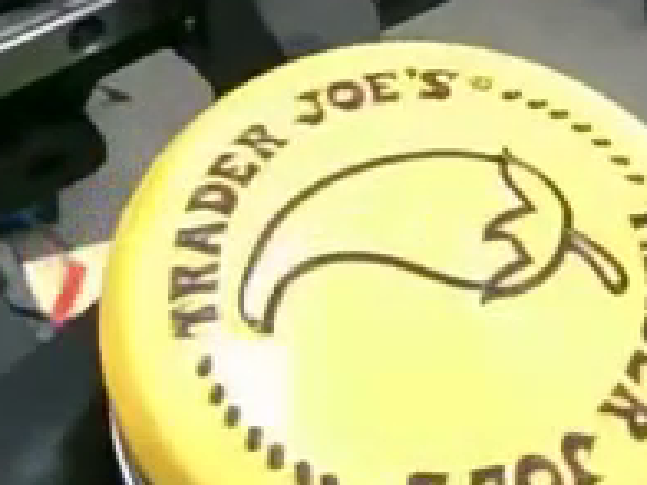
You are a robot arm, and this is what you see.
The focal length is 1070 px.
Input: What depth does the camera see the surface at (331, 97) at?
Output: about 0.089 meters
Input: I want to know how far the surface at (414, 196) is from the camera.
Output: about 0.084 meters
Input: Range to the surface at (599, 394)?
Output: about 0.075 meters
Input: I want to know how far the surface at (331, 97) is from the surface at (430, 84).
Output: about 0.009 meters
Input: So how far is the surface at (325, 127) from the surface at (599, 394)?
Output: about 0.030 meters
Input: Report the depth value at the surface at (450, 67).
Output: about 0.091 meters
Input: depth of the surface at (387, 341)
Output: about 0.077 meters
Input: Let me check the distance from the surface at (450, 67) to the surface at (387, 341).
Output: about 0.027 meters
